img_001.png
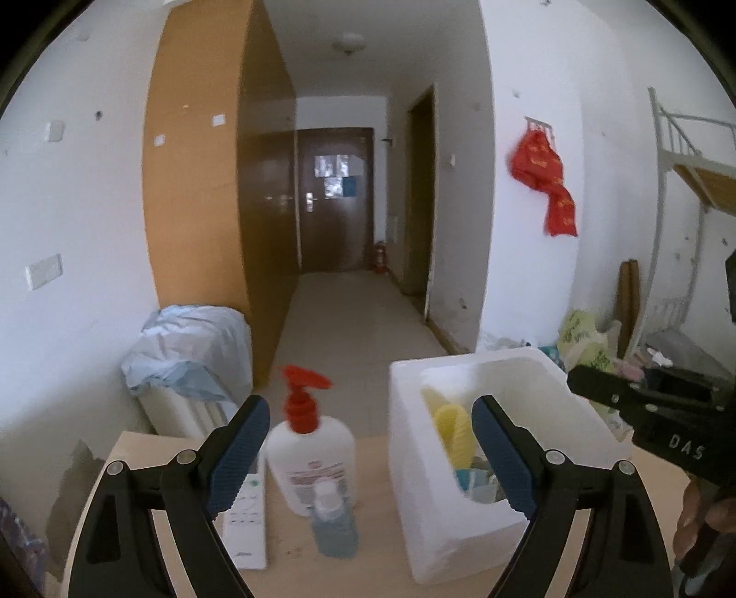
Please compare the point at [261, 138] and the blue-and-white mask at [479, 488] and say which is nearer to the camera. The blue-and-white mask at [479, 488].
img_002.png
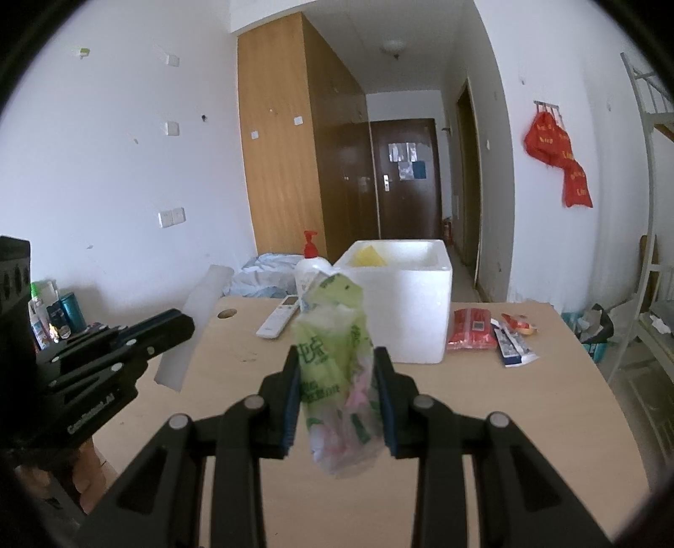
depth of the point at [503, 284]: 1536 millimetres.
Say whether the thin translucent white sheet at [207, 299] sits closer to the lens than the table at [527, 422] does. Yes.
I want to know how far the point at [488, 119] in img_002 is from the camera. 1376 millimetres.
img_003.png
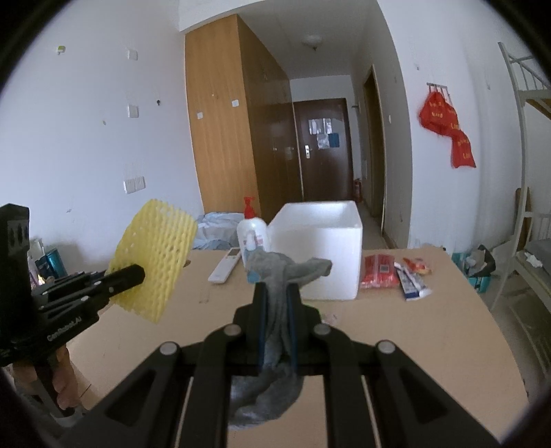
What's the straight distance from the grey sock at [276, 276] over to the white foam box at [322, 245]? 261 millimetres.
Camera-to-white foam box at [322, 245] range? 368 millimetres.
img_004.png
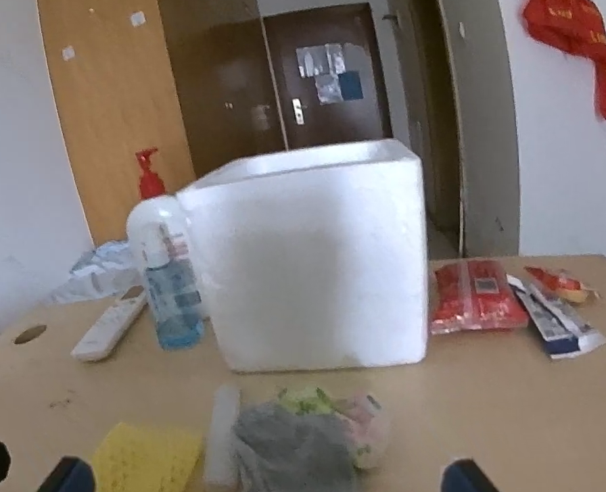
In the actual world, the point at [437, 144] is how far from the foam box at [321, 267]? 2781 millimetres.
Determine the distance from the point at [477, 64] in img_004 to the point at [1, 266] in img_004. 2092 millimetres.
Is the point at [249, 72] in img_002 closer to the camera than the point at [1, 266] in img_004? No.
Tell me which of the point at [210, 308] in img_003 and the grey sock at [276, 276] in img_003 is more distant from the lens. The point at [210, 308] in img_003.
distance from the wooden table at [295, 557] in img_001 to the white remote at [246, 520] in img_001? 67 millimetres.
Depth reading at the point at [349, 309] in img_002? 114 millimetres.
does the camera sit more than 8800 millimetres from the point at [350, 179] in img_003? No.
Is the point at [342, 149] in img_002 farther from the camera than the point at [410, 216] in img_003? Yes.
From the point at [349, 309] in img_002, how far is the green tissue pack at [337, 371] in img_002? 28 millimetres.
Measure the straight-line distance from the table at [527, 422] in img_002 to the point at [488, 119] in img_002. 2018 millimetres.
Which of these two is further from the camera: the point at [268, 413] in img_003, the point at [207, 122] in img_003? The point at [207, 122] in img_003.
